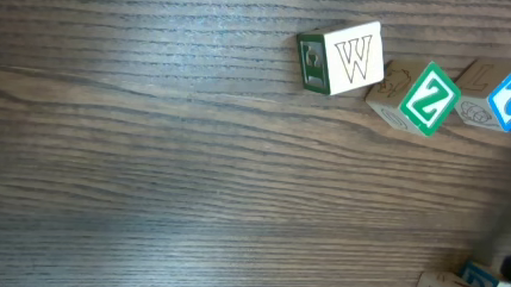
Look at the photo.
Q1. Rotate this image 180 degrees: would the pale block at (340, 50) then appear lower than the green-faced block at (413, 98)?
A1. yes

Q2. If you index the photo as a matrix with rows counted from the top, does the pale block at (340, 50) sit in an earlier row than the green-faced block at (413, 98)?
A2. yes

